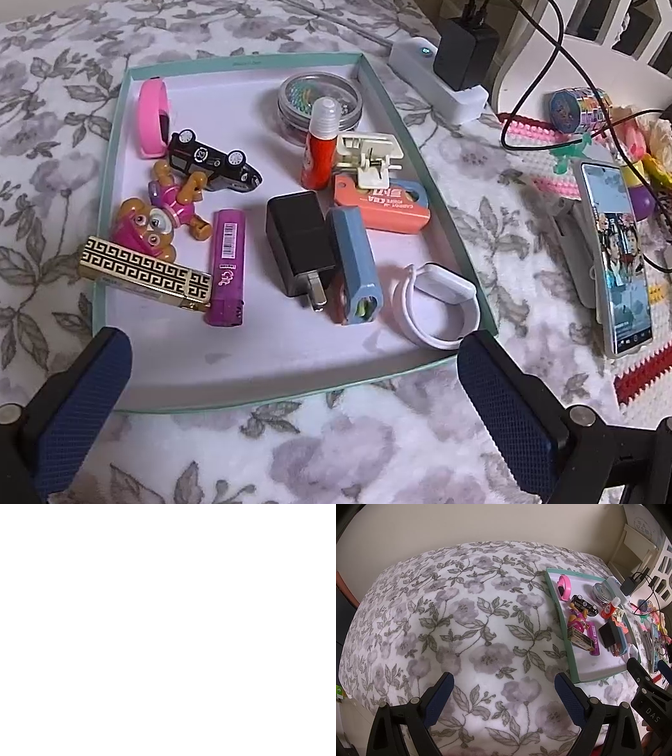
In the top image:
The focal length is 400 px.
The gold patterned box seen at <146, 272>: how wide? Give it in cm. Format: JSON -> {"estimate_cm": 2.2}
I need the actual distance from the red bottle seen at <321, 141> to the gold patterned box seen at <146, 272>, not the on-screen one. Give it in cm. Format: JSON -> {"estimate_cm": 13.7}
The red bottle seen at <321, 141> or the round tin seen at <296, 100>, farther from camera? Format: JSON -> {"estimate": "round tin"}
